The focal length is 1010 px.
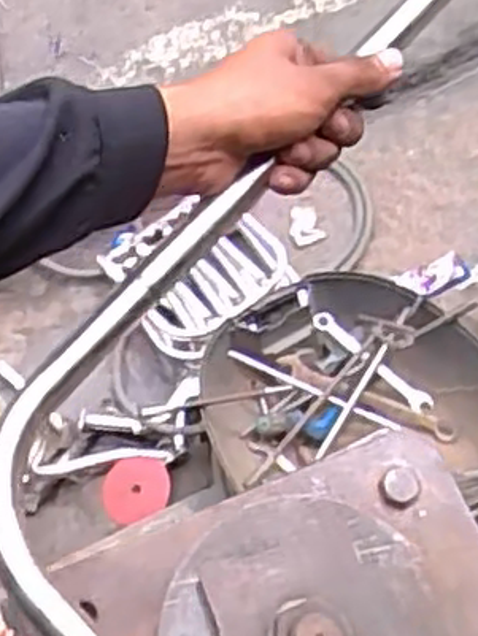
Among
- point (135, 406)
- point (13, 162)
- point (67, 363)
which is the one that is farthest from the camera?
point (135, 406)

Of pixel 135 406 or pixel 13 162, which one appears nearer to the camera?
pixel 13 162

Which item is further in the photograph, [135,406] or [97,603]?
[135,406]

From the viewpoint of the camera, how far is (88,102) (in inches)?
18.15

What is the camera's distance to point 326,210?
1757mm

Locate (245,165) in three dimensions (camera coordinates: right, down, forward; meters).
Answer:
(0.003, -0.081, 0.526)

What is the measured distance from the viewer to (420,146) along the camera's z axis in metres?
1.779

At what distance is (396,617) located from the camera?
17.65 inches

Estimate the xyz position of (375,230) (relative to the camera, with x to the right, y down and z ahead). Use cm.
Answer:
(23.2, -15.1, 172.7)

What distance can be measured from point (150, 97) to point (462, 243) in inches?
51.53

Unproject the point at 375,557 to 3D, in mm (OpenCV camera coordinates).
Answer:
(59, 104, 459)

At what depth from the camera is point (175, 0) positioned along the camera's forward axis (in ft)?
5.777

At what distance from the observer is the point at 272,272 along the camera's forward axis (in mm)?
1584

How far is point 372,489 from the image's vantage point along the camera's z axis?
1.781 feet

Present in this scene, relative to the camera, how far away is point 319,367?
1.484 metres

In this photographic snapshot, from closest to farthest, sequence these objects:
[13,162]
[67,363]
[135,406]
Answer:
[13,162], [67,363], [135,406]

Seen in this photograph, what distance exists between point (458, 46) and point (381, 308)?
0.611 meters

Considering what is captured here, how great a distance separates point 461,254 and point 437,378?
0.336m

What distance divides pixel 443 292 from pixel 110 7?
76.1cm

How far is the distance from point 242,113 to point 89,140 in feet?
0.266

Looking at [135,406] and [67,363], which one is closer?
[67,363]

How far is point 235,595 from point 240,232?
118.2 centimetres

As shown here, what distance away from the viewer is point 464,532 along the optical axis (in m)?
0.537
